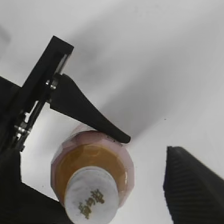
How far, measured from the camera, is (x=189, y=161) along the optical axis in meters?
0.104

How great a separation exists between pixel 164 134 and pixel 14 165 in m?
0.289

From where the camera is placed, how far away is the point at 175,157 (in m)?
0.108

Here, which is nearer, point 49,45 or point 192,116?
point 49,45

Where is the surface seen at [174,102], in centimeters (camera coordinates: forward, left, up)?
(37.4, -8.2, 1.2)

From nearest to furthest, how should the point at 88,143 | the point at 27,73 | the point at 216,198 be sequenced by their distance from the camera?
1. the point at 216,198
2. the point at 88,143
3. the point at 27,73

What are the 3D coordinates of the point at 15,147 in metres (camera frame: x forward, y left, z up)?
(0.202, 0.070, -0.026)

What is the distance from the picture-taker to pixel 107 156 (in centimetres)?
19.4

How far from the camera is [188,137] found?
375 millimetres

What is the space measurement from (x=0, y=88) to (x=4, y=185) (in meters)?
0.100

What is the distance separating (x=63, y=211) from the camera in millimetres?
200

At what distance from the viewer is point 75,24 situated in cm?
36.9

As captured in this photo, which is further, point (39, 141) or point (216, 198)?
point (39, 141)

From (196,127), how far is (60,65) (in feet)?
0.733

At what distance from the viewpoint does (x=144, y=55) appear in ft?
1.221

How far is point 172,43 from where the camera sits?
37.2 centimetres

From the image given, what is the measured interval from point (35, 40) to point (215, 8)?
0.784 feet
